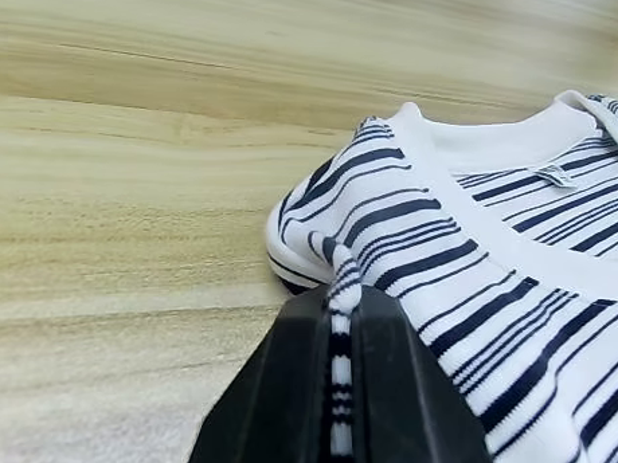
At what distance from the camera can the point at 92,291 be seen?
100mm

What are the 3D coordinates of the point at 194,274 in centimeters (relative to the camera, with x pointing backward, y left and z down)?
(-10.8, 2.9, 1.1)

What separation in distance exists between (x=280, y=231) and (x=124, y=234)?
0.132 ft

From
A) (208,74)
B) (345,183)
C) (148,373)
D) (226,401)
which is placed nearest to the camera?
(226,401)

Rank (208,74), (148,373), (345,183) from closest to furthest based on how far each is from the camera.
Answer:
1. (148,373)
2. (345,183)
3. (208,74)

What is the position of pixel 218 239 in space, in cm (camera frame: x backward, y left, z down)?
(-11.7, 2.5, 0.3)

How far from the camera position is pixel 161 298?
0.102m

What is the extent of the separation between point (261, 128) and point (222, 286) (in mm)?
75

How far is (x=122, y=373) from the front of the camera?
8.7cm

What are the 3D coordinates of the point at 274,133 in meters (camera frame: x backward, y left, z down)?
(-0.158, 0.012, -0.036)

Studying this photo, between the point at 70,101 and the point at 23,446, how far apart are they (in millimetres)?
114

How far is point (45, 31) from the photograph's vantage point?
0.178 m

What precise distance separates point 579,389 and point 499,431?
1.22 inches

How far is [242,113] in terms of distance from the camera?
0.165 metres

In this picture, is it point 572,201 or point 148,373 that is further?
point 572,201

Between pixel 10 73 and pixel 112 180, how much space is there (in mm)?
65

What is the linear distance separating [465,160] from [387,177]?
5.4 centimetres

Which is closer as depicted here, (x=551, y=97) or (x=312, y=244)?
(x=312, y=244)

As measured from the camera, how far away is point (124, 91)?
16.0cm

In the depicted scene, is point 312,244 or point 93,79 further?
point 93,79

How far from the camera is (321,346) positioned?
70mm

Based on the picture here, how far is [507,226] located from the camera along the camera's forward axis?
132mm

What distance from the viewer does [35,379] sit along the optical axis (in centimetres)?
8.4
